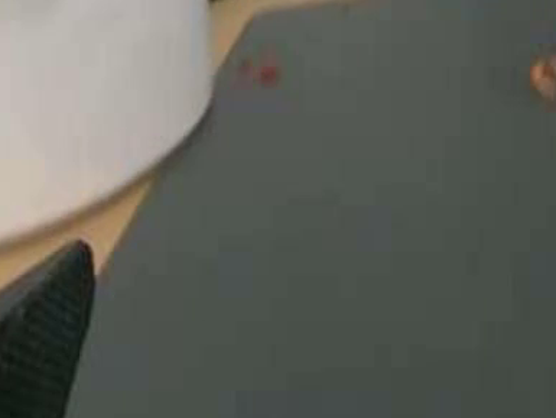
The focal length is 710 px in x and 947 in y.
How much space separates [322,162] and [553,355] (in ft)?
0.443

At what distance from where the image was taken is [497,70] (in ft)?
1.092

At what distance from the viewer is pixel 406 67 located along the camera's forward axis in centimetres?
36.3

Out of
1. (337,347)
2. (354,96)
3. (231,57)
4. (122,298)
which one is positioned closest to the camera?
(337,347)

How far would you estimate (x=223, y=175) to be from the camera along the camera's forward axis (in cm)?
31.4

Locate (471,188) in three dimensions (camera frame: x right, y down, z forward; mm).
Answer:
(72, -5, 257)

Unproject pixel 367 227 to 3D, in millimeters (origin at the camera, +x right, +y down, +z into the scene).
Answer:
(33, 5, 252)

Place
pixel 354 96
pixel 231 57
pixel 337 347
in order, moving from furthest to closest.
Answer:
pixel 231 57
pixel 354 96
pixel 337 347

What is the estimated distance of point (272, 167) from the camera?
12.11 inches

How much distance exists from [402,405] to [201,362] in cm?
6.4

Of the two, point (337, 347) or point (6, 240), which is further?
point (6, 240)

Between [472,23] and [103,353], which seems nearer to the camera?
[103,353]

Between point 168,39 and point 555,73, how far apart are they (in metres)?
0.175

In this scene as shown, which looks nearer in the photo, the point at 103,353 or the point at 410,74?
the point at 103,353

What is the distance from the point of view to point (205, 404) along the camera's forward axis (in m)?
0.200

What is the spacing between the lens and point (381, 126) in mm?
313

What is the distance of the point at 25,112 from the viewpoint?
28.3cm

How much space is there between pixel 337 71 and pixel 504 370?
21.9cm

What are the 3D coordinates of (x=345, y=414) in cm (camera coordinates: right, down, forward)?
(1.8, 4.0, 18.4)

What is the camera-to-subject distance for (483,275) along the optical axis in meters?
0.216

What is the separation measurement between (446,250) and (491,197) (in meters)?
0.031

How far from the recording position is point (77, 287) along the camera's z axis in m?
0.113

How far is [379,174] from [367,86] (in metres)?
0.082
